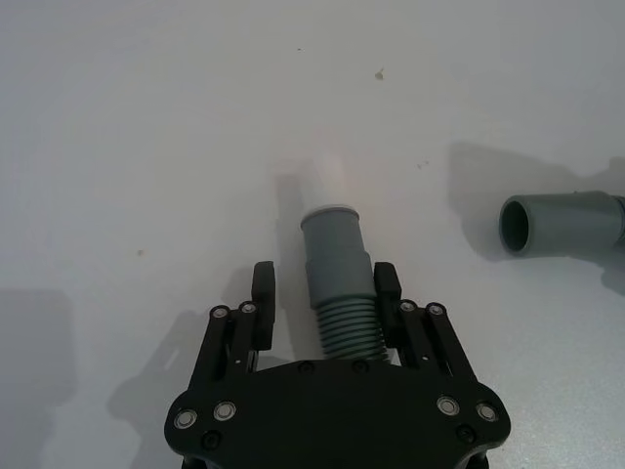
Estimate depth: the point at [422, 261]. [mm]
179
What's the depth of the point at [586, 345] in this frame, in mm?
176
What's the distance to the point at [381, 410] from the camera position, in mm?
102
